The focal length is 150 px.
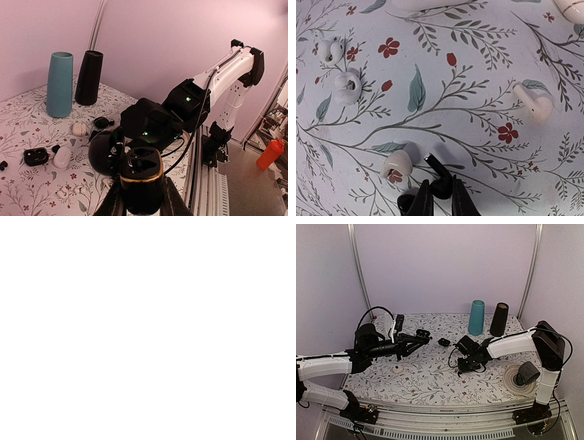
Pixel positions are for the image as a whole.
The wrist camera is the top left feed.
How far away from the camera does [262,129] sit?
98.2 centimetres

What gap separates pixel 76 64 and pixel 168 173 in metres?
0.723

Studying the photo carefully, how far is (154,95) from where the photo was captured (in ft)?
2.668

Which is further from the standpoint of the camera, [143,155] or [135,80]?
[135,80]

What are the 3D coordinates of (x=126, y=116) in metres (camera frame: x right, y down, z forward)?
(-0.028, 0.019, 0.262)

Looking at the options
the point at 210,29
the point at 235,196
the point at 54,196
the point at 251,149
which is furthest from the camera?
the point at 251,149

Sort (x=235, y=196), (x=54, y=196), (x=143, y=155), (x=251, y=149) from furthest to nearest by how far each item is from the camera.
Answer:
(x=251, y=149) → (x=235, y=196) → (x=54, y=196) → (x=143, y=155)

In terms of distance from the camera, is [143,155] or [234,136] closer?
[143,155]

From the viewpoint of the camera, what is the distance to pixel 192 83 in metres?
0.299

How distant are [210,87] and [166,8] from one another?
559 mm

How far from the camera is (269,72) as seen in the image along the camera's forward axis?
556 mm

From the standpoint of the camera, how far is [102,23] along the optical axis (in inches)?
30.36

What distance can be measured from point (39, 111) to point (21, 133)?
0.419 ft

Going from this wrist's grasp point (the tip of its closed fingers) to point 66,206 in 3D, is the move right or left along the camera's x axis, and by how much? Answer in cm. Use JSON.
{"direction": "left", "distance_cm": 16.4}

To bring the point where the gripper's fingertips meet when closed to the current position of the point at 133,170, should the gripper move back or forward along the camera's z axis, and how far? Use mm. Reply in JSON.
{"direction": "back", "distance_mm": 21}

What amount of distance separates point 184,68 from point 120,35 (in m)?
0.381

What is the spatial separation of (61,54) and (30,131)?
0.263 metres

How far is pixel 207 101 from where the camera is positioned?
273mm

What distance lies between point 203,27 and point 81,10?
0.593 meters

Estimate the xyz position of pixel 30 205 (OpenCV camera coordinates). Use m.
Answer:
(-0.237, 0.209, 0.214)

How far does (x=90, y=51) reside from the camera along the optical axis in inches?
21.38

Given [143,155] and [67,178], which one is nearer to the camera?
[143,155]

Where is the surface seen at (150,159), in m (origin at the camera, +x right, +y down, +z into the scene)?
(0.005, 0.029, 0.079)

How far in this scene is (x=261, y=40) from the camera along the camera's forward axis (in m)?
0.525

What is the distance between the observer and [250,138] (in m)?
0.687

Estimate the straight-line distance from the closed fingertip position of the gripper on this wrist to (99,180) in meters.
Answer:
0.304

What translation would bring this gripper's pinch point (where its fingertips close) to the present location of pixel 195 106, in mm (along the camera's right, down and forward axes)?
(95, -50, 172)
